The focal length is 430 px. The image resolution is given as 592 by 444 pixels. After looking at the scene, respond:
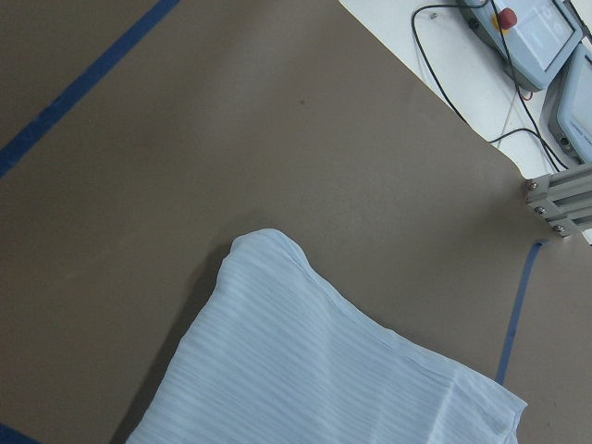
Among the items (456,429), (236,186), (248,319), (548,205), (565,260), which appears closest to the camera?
(248,319)

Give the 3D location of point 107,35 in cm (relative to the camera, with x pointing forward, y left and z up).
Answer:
(28.2, 12.4, 12.4)

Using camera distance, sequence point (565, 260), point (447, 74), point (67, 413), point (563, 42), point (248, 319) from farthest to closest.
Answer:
point (563, 42)
point (447, 74)
point (565, 260)
point (248, 319)
point (67, 413)

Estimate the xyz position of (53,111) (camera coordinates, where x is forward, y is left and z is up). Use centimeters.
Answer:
(25.6, 14.5, 6.7)

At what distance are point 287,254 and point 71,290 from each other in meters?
0.13

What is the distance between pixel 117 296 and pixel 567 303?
0.43 meters

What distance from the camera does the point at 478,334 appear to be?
37.5cm

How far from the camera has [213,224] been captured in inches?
11.28

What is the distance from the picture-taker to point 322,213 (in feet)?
1.08

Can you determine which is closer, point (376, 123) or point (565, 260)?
point (376, 123)

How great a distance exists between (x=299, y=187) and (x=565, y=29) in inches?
27.53

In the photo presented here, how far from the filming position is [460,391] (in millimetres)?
350

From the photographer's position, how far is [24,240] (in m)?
0.23

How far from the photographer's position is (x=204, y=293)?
273 millimetres

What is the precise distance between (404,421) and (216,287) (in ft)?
0.56

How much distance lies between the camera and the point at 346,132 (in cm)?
35.9

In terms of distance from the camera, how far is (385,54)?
0.40 m

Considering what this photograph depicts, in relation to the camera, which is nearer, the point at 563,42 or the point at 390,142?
the point at 390,142

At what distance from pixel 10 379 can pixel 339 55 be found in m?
0.33

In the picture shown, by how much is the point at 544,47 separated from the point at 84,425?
796mm

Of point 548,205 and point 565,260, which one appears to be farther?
point 565,260

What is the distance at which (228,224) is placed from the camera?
0.957 ft

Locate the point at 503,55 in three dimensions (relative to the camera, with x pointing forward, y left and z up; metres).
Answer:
(0.650, -0.314, 0.257)
